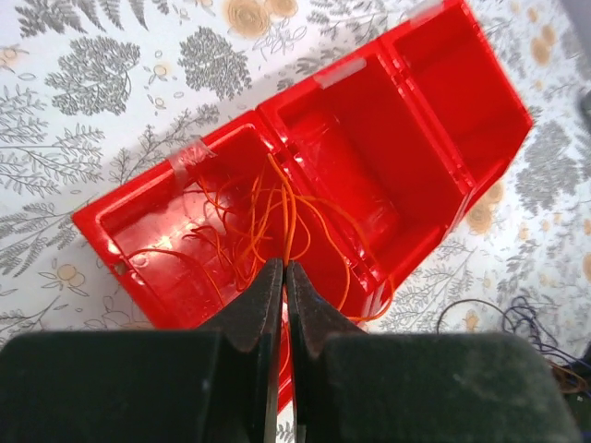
Prompt: For this photo, is pixel (482, 217) or pixel (304, 317) closer to the camera?
Response: pixel (304, 317)

Prompt: From where the camera stands, is pixel (187, 17) or pixel (495, 267) closer?
Response: pixel (187, 17)

Prompt: What distance separates pixel (242, 112) from the camera? Use m.
Response: 0.303

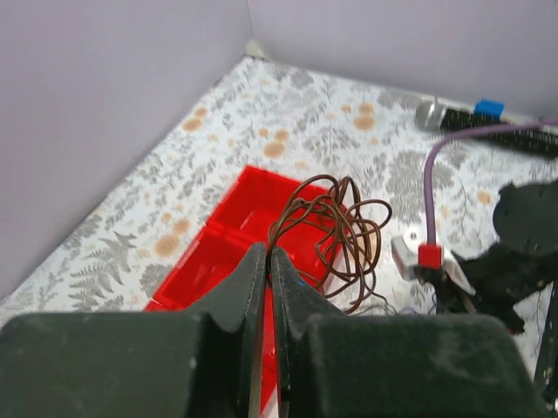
Prompt: For this photo, is pixel (106, 339) or pixel (538, 61) closer to the camera?
Response: pixel (106, 339)

Prompt: From where the camera stands, is pixel (135, 93) or pixel (17, 37) closer?
Response: pixel (17, 37)

Prompt: What distance separates pixel (86, 94) from the camera? Use m.
Response: 0.542

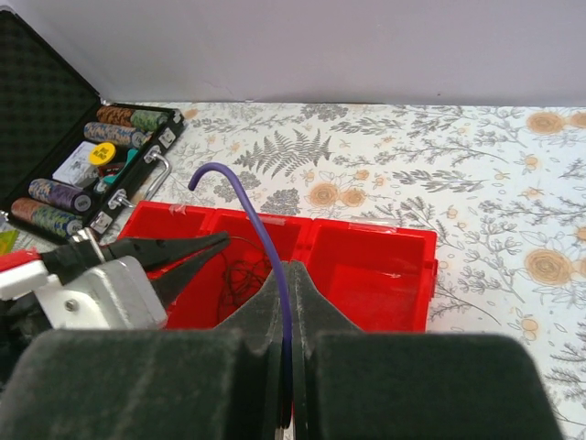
Prompt: For this photo, is pixel (2, 233) or pixel (27, 341) closer to the camera?
Response: pixel (27, 341)

Prompt: From where the camera stands, is pixel (425, 180) or pixel (362, 228) closer?
Response: pixel (362, 228)

Prompt: What distance separates pixel (274, 77) from the camera? Use m.
Response: 0.583

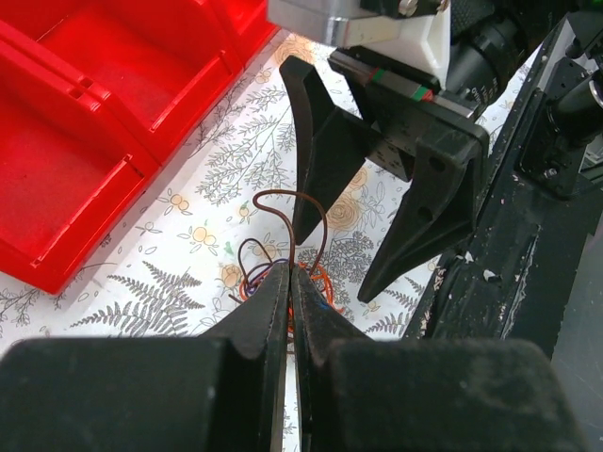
Prompt: For this photo, is pixel (399, 196) or pixel (330, 203) closer to the camera?
Response: pixel (330, 203)

Prompt: From where the camera stands, is pixel (157, 271) or pixel (470, 290) closer?
Response: pixel (157, 271)

Prompt: What distance separates pixel (238, 33) from the camera? Use m.
Response: 0.320

